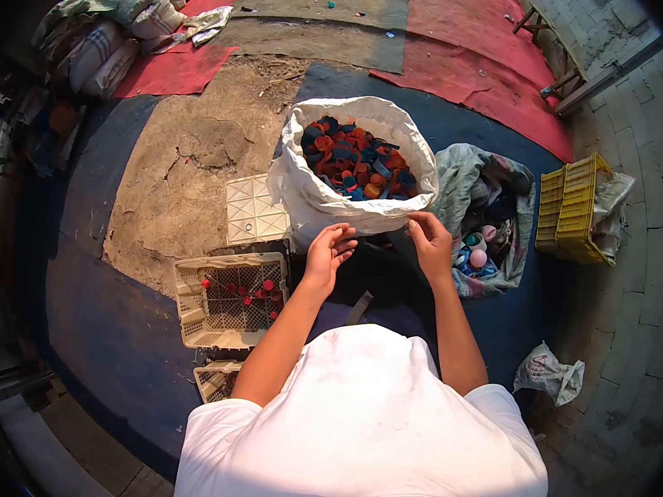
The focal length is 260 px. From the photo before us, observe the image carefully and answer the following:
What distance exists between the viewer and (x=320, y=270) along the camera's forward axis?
446 mm

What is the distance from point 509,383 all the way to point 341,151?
208.4 centimetres

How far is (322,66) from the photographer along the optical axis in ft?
5.033

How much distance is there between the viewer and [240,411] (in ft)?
0.968

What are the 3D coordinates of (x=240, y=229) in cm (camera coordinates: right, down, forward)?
(-44.0, -9.0, 117.2)

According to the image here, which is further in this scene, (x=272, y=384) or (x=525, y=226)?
(x=525, y=226)

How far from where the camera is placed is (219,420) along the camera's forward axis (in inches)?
10.65

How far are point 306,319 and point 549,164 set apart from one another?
2384mm

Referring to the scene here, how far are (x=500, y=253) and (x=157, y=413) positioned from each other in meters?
2.923

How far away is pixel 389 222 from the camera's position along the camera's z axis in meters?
0.566

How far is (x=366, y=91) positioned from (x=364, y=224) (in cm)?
145.0

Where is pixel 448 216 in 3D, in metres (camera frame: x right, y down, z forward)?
(0.349, -0.095, 0.699)

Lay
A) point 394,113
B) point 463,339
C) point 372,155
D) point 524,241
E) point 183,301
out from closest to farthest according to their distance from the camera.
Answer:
point 463,339 < point 394,113 < point 372,155 < point 524,241 < point 183,301

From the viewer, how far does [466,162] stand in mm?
686

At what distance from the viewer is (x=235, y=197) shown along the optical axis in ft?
3.909

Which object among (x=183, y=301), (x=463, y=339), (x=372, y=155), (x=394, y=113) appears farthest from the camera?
(x=183, y=301)

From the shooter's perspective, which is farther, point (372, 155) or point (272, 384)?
point (372, 155)

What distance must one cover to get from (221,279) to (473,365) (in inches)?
39.29

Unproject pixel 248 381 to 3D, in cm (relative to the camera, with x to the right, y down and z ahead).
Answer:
(-14.7, 23.3, 38.6)

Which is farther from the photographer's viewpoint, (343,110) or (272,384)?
(343,110)

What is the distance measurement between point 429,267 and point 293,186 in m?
0.352

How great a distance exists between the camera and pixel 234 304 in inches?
40.67

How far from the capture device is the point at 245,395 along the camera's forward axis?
1.231ft
